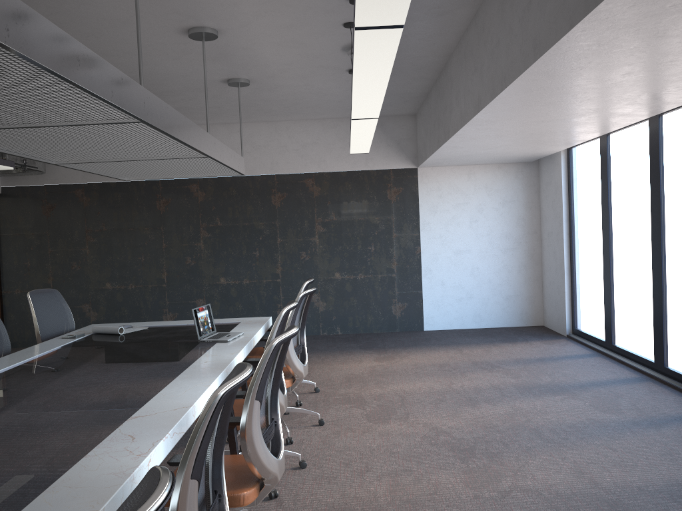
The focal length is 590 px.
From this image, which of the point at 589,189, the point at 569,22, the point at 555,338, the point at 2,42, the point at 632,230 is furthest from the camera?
the point at 555,338

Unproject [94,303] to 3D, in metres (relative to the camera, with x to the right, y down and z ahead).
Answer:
(-3.87, 0.75, 9.27)

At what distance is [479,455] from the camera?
414 centimetres

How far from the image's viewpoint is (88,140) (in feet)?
13.3

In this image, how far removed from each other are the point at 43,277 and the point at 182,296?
2.20m

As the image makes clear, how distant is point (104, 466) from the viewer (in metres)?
2.27

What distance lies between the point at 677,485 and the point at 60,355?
435 centimetres

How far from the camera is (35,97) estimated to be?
281 centimetres

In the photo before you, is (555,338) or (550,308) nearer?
(555,338)

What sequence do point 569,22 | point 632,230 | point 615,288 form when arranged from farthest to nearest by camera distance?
point 615,288
point 632,230
point 569,22

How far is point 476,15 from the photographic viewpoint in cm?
482

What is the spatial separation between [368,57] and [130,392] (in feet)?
7.39

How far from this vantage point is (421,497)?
139 inches

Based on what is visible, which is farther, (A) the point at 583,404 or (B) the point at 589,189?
(B) the point at 589,189

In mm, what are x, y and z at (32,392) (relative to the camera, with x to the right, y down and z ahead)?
(-1817, 805, 3476)

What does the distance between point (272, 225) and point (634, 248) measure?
16.8 feet

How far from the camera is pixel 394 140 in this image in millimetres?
9120

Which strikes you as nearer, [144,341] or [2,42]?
[2,42]

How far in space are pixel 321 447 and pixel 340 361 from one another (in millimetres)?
2893

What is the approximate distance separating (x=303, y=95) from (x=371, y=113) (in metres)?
3.44

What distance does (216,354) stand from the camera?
4311 millimetres

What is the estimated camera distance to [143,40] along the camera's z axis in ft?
16.9

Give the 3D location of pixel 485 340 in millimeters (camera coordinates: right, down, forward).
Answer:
(2002, 1188, 8199)
